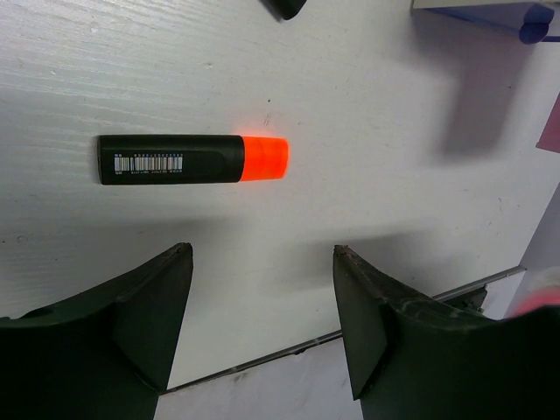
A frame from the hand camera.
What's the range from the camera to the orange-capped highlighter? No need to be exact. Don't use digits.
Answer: one hundred sixty-five millimetres
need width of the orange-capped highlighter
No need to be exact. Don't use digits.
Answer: twenty-five millimetres
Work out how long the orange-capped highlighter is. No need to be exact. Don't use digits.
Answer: one hundred five millimetres
